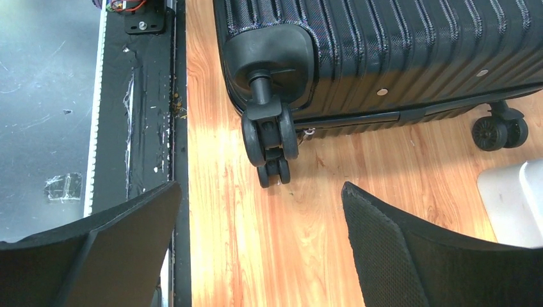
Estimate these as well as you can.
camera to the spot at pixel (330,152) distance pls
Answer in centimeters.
42.8 cm
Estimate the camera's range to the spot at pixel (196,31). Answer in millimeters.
484 mm
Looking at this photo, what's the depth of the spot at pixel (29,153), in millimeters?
434 mm
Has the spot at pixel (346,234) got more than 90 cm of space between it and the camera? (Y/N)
N
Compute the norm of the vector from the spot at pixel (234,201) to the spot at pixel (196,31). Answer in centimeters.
30.5 cm
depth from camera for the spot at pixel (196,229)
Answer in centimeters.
40.6 cm
